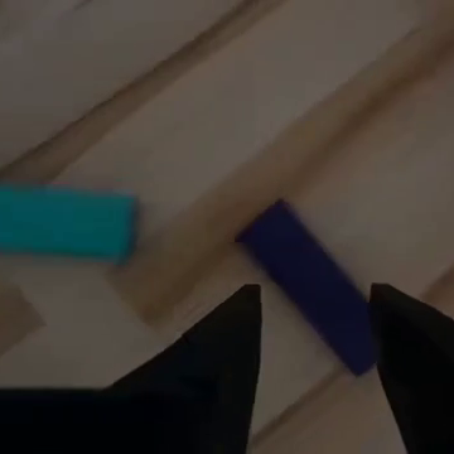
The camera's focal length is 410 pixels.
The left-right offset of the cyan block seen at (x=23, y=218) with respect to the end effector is 4.1 inches to the left.
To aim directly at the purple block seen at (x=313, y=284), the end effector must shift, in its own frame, down.
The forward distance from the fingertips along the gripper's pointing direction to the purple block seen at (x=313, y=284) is 1.9 inches.
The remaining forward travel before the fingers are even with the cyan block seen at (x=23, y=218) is 1.8 inches.
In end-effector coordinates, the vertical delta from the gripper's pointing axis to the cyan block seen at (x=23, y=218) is 0.3 inches up.
